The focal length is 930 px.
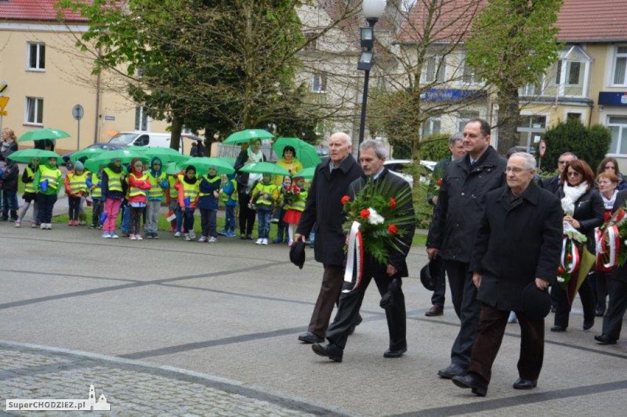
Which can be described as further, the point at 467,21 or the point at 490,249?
the point at 467,21

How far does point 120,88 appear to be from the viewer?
2277 cm

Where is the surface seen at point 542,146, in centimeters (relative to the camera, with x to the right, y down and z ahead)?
(888, -241, 3631)

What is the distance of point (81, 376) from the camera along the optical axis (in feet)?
22.2

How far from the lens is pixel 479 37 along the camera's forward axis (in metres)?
23.3

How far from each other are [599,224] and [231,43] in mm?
12564

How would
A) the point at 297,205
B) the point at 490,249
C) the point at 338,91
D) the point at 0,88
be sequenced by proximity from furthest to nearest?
the point at 0,88, the point at 338,91, the point at 297,205, the point at 490,249

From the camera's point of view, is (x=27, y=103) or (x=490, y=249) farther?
(x=27, y=103)

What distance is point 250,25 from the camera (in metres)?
20.9

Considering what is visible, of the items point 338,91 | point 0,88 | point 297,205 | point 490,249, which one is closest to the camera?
point 490,249

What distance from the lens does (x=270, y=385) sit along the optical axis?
23.1 ft

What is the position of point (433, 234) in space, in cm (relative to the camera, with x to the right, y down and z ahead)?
(103, 22, 807)

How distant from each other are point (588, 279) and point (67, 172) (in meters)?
12.5

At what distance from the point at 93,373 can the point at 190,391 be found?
84 centimetres

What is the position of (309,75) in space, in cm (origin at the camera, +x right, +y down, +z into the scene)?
(-10, -320, 2245)

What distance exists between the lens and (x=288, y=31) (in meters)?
21.2

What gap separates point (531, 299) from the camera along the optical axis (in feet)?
23.2

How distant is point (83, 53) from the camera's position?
25203mm

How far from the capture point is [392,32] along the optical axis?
957 inches

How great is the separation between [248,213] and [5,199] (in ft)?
17.9

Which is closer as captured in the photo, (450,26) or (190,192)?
(190,192)

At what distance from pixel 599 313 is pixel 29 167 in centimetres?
1205

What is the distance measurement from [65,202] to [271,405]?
20074 millimetres
